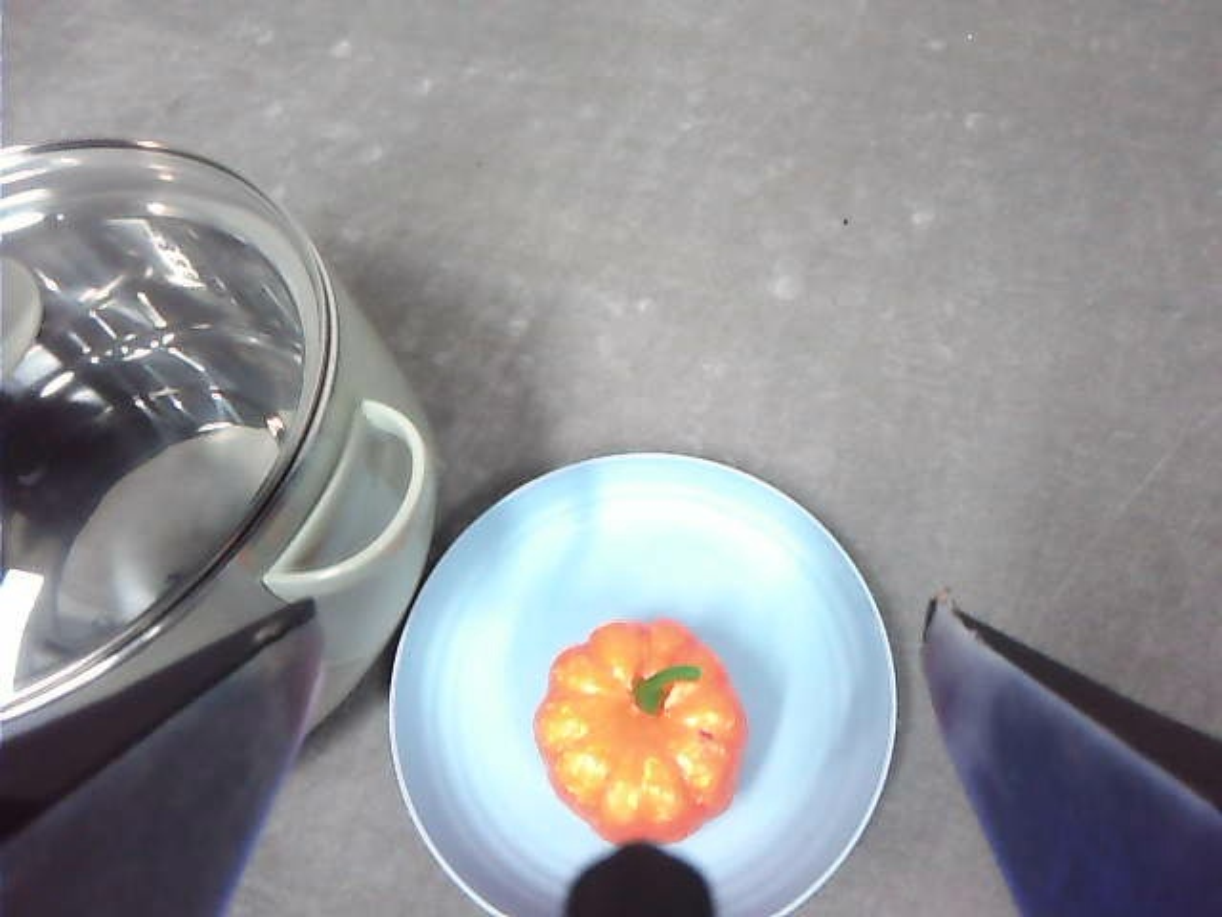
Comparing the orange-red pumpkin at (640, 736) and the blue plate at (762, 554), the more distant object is the blue plate.
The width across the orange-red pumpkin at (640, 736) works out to 7.1 cm.
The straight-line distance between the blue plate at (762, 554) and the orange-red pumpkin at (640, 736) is 11.2 cm.
